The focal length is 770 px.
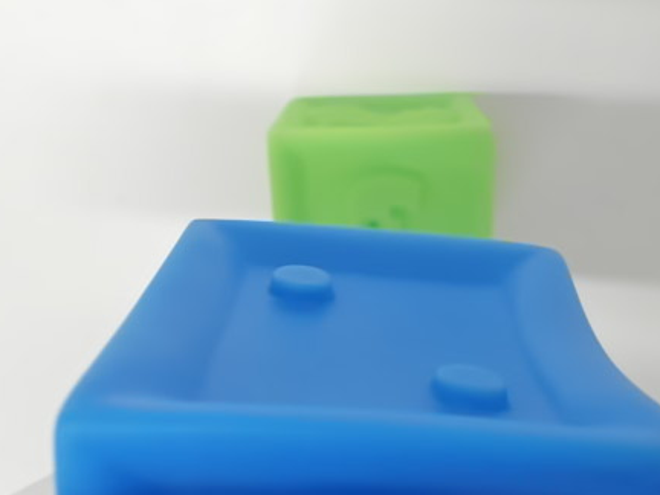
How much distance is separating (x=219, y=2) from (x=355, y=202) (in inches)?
3.11

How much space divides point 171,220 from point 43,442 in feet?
0.306

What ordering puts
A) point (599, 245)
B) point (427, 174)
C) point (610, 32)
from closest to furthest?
1. point (427, 174)
2. point (610, 32)
3. point (599, 245)

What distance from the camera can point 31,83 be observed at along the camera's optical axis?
0.768ft

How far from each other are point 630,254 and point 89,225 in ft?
0.556

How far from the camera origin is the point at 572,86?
22.3 centimetres

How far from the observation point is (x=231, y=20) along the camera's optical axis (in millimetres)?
224

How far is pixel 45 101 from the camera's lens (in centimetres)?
23.5

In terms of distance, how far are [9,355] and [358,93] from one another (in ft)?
0.469

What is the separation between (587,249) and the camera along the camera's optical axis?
0.239m

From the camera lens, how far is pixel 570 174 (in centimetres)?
23.2

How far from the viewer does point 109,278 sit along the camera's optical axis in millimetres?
253

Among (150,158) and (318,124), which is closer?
(318,124)

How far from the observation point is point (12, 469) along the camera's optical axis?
10.96 inches

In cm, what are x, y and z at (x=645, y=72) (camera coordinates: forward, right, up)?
(22.1, 9.3, 5.1)

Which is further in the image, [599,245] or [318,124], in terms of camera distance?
[599,245]

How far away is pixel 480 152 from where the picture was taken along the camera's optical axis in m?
0.180

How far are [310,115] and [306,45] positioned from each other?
0.032 metres

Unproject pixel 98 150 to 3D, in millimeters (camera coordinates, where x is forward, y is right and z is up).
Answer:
(239, -70, 30)

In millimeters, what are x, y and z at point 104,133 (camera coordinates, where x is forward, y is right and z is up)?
(237, -67, 34)

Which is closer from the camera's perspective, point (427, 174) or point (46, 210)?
point (427, 174)

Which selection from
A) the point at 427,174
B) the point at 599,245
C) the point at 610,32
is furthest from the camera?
the point at 599,245
